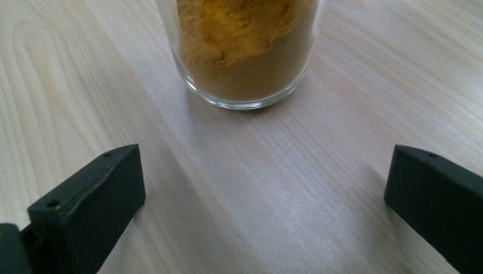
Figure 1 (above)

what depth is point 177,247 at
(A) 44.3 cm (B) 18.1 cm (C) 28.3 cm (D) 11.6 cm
D
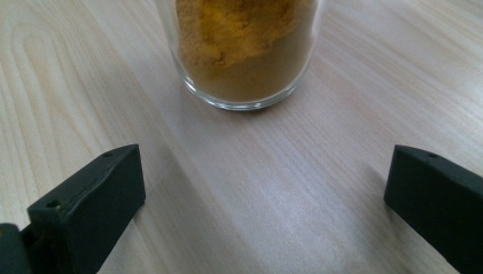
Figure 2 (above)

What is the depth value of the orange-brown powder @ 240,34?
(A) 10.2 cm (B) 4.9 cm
A
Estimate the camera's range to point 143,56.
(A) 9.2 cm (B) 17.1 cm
B
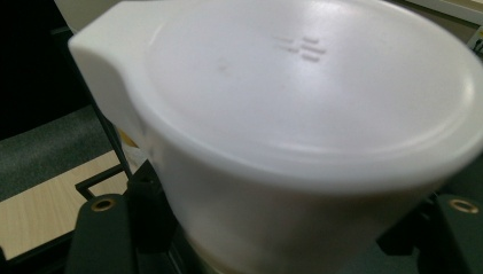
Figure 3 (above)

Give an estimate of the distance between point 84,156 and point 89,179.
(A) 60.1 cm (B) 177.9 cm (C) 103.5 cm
C
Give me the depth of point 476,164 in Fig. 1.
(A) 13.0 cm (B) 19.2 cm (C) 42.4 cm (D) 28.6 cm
A
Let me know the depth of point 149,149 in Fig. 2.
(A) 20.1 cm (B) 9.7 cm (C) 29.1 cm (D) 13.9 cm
D
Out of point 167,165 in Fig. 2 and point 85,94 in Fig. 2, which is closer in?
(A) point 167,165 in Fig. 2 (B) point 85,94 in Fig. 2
A
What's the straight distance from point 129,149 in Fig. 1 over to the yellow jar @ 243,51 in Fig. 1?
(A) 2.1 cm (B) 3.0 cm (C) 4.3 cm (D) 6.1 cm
D
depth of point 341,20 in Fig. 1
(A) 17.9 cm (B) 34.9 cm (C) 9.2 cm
A
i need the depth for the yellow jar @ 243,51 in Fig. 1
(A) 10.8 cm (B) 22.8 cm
A
